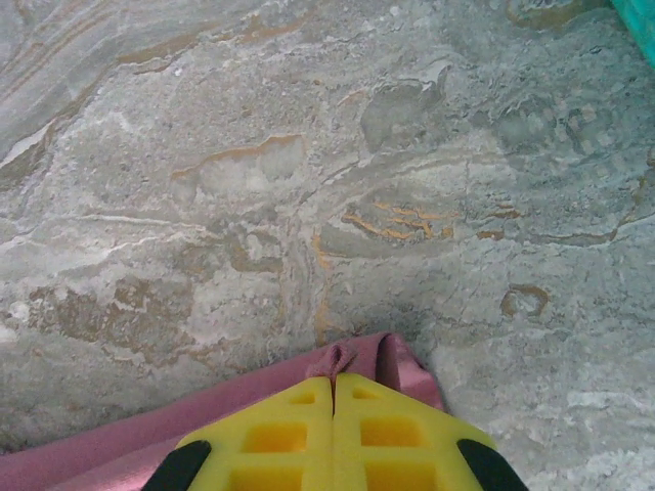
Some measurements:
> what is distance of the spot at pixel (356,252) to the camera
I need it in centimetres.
Roughly 15 cm
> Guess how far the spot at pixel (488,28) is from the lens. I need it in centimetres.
Roughly 13 cm
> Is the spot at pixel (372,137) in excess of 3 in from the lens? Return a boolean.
True
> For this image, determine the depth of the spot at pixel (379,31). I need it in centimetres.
Roughly 14 cm
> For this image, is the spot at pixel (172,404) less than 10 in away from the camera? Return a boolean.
True
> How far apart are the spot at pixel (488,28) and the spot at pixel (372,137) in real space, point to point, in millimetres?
Roughly 51 mm
